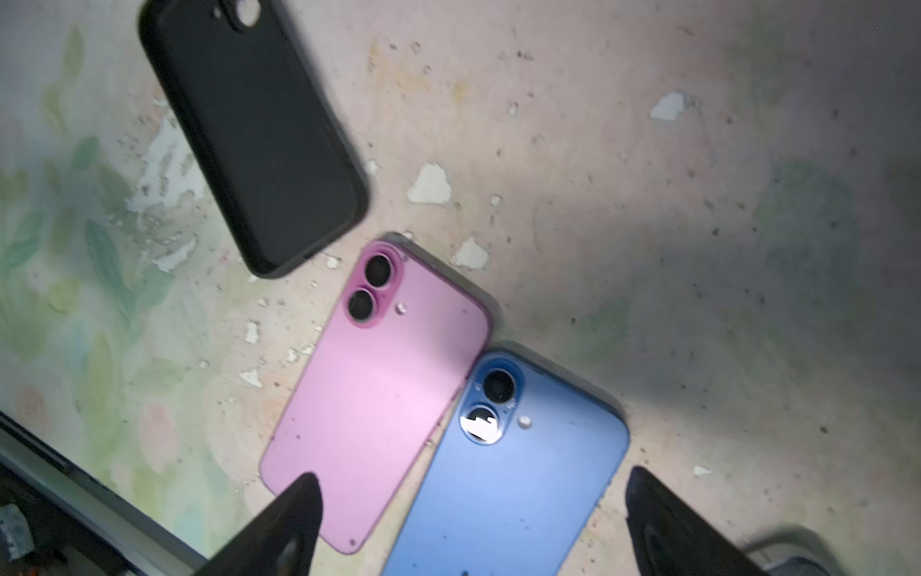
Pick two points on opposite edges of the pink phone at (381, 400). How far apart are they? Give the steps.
Physical size ≈ 7.3 cm
Endpoints: (311, 358), (433, 431)
Size in the image = √((433 - 311)² + (431 - 358)²) = 142 px
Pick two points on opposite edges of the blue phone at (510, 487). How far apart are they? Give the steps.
Physical size ≈ 7.1 cm
Endpoints: (434, 453), (586, 522)
Size in the image = √((586 - 434)² + (522 - 453)²) = 167 px
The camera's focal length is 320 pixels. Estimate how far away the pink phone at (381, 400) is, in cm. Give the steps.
Distance = focal length · physical size / size in the image = 320 · 7.3 / 142 = 16.5 cm
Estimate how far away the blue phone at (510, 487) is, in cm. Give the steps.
Distance = focal length · physical size / size in the image = 320 · 7.1 / 167 = 13.6 cm
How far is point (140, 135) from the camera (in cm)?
18.7
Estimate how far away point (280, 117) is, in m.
0.165
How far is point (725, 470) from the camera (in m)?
0.132
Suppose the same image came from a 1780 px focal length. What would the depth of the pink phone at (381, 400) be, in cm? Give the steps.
Distance = focal length · physical size / size in the image = 1780 · 7.3 / 142 = 91.5 cm
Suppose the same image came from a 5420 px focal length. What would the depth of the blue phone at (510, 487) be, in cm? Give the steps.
Distance = focal length · physical size / size in the image = 5420 · 7.1 / 167 = 230.4 cm
